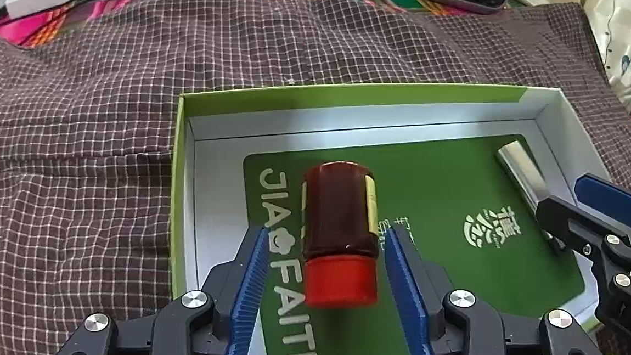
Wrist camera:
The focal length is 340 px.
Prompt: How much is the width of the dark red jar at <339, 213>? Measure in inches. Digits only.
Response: 1.1

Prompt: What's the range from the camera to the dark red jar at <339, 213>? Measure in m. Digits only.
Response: 0.122

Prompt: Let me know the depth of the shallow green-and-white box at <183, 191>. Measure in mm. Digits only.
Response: 128

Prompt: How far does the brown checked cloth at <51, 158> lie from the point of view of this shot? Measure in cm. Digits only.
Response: 14.6

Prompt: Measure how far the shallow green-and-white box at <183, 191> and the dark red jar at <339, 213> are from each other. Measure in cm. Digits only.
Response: 6.4

